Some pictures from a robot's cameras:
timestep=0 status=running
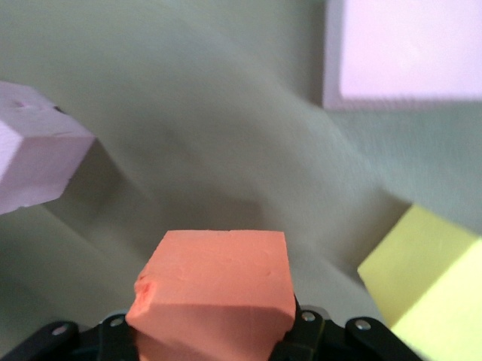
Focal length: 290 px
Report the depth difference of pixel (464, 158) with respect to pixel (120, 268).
-4.7 cm

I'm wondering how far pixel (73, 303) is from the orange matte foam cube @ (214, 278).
18.8 cm

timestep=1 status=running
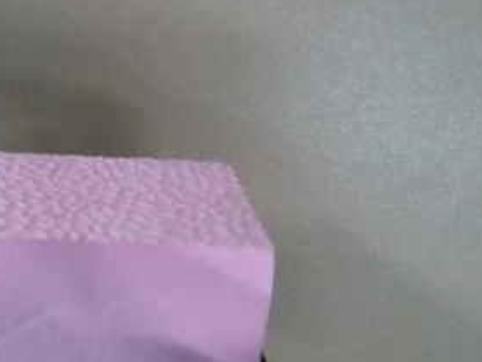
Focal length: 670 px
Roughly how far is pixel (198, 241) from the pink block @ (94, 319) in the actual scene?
2.2 cm

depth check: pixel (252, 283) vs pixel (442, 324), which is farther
pixel (442, 324)

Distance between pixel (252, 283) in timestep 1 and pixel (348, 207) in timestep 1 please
13.3 cm

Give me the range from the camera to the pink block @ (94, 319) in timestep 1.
11.4 cm

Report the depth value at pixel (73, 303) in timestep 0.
23.8 cm

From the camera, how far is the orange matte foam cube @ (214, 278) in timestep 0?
11.5 cm

